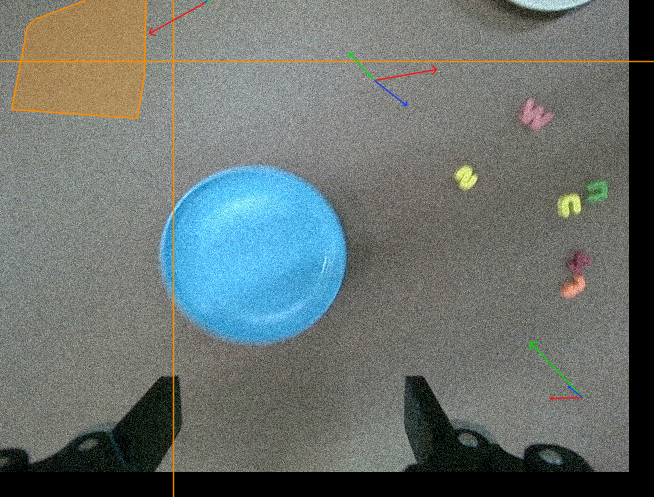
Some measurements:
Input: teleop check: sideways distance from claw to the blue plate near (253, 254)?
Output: Left 6.3 centimetres.
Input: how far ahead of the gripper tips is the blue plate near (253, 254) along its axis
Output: Around 26.7 centimetres.
